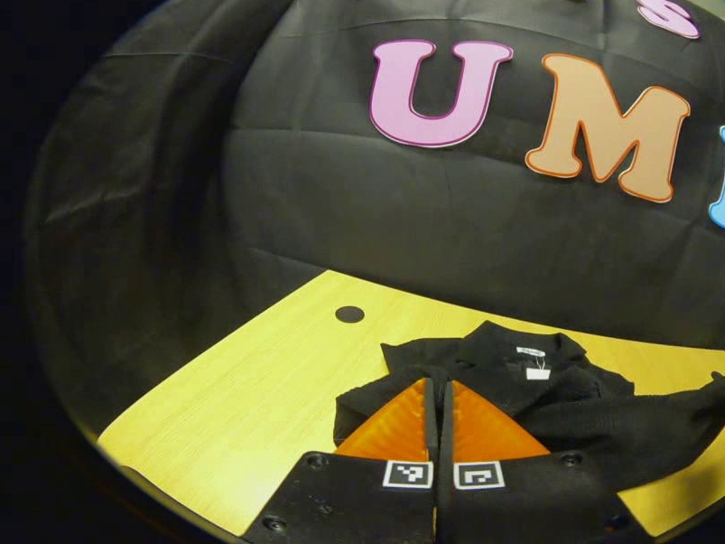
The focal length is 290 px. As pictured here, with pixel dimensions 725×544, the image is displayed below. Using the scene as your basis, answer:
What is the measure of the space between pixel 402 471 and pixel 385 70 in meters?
0.700

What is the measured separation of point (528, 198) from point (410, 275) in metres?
0.307

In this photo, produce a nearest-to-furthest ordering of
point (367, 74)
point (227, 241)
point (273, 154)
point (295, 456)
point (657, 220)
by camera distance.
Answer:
point (295, 456) → point (657, 220) → point (367, 74) → point (273, 154) → point (227, 241)

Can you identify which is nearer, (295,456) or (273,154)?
(295,456)

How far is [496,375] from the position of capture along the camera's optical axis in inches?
13.32

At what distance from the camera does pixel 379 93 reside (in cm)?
50.7

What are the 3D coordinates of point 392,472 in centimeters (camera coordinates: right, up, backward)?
(0.3, -6.8, -6.6)

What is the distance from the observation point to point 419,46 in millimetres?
429

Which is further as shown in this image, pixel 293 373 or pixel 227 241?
pixel 227 241

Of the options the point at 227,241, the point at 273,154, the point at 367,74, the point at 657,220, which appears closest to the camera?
the point at 657,220

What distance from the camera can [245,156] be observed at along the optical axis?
26.77 inches

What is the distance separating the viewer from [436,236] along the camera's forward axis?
1.826ft

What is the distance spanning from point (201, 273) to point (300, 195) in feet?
1.285

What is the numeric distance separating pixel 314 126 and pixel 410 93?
0.236m

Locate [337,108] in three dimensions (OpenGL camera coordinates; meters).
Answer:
(-0.085, 0.411, -0.556)

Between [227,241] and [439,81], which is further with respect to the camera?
[227,241]

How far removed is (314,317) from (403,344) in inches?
6.40

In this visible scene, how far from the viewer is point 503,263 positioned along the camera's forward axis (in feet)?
1.688

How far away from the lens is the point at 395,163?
1.774 feet

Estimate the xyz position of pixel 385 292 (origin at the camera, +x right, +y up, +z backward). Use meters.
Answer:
(0.046, -0.048, -0.596)

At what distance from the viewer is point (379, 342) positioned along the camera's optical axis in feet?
1.429

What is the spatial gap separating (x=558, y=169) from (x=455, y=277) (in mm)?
326

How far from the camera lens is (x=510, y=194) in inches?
18.09
